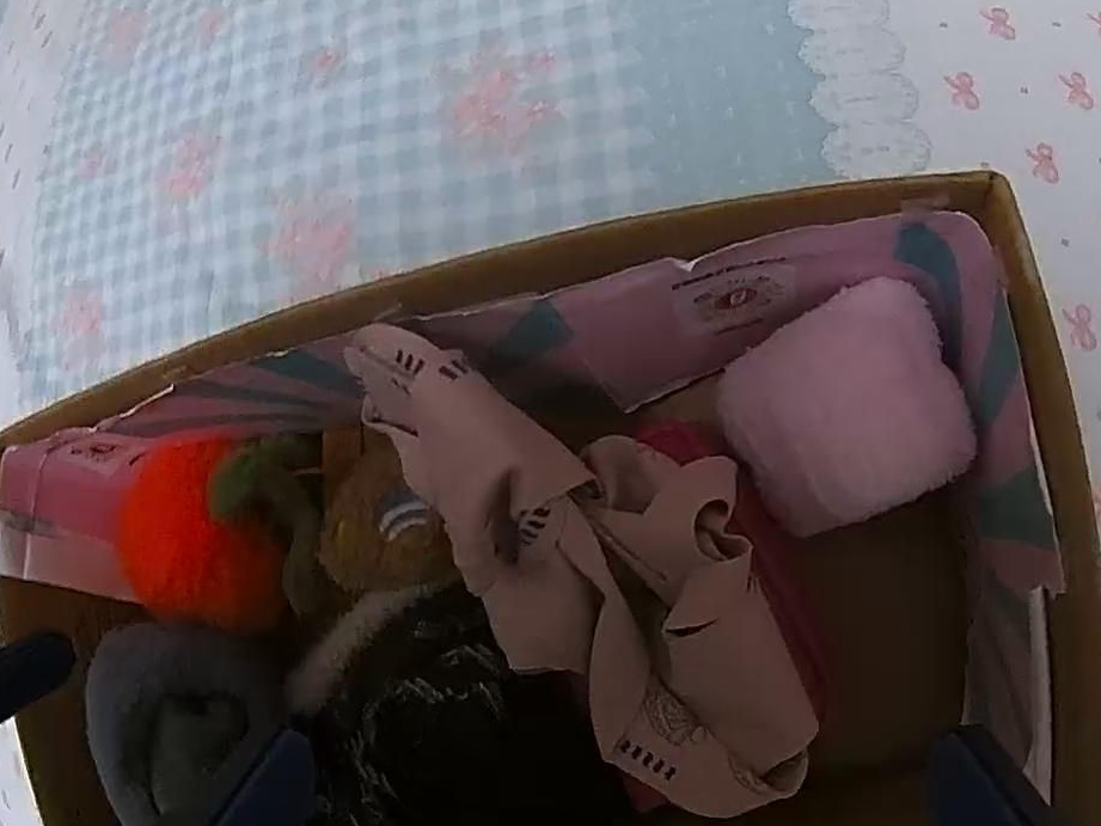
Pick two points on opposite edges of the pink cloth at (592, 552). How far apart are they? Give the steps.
True span ≈ 7.0 cm
Endpoints: (489, 615), (735, 466)
Span in the image = sqrt((735 - 489)^2 + (615 - 466)^2) = 288 px
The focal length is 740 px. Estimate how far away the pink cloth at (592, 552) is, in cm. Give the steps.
Distance = focal length * true span / span in the image = 740 * 7.0 / 288 = 18.0 cm
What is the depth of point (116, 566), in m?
0.221
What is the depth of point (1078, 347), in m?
0.198
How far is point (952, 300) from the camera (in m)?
0.151
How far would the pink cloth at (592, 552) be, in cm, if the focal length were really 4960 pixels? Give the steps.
Distance = focal length * true span / span in the image = 4960 * 7.0 / 288 = 120.6 cm
